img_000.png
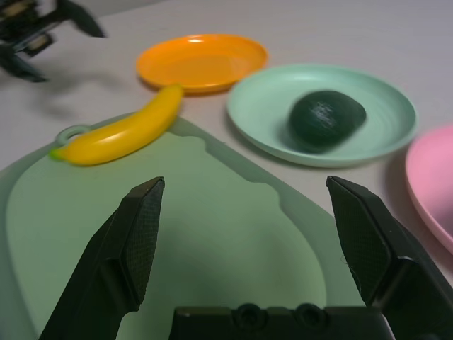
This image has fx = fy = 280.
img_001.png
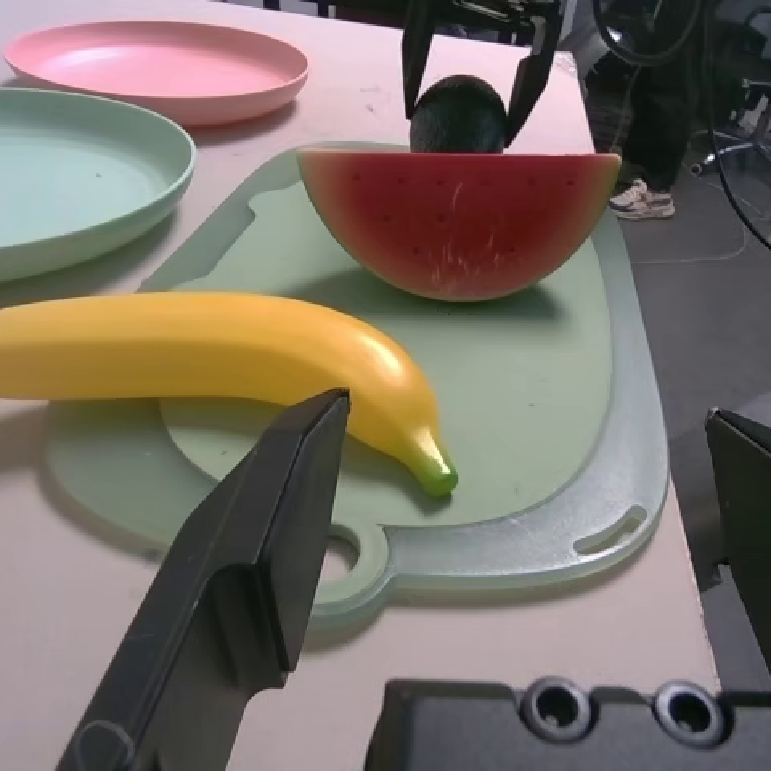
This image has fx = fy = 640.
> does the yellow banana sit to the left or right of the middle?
left
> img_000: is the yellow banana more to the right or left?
left
